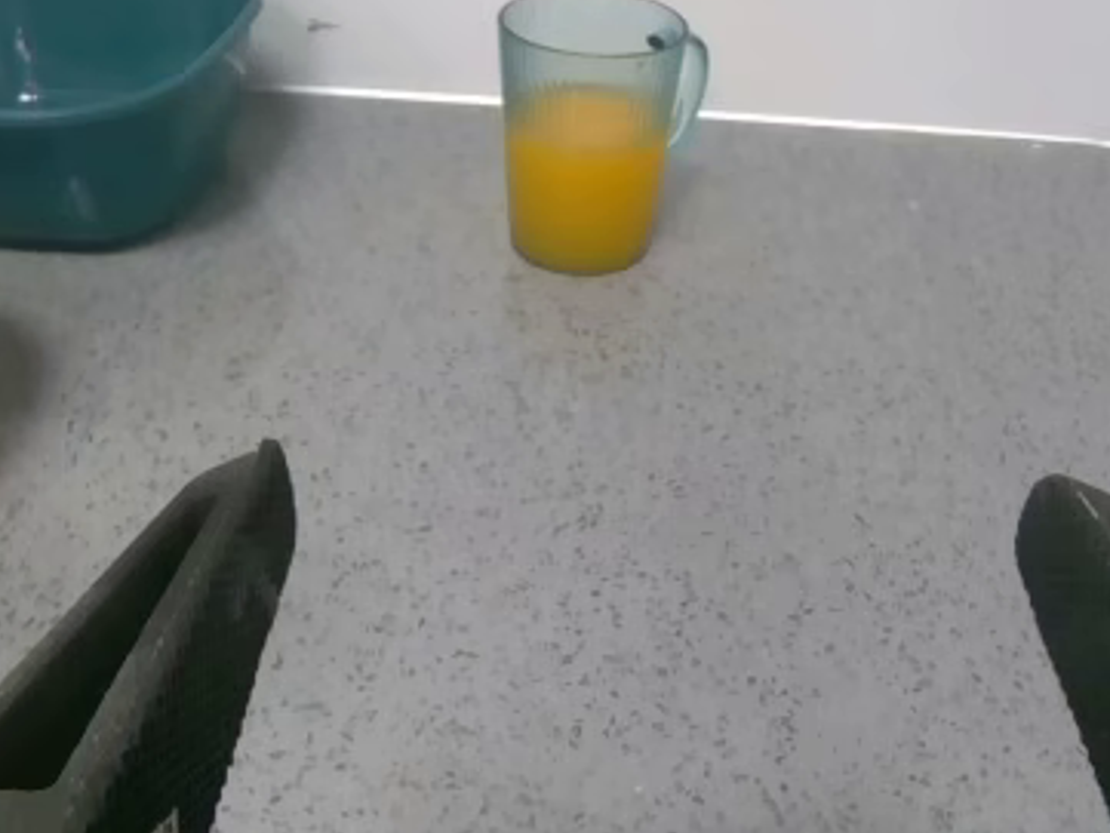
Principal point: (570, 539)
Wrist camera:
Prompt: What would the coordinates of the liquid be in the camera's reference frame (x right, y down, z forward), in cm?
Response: (0.8, -18.0, 43.7)

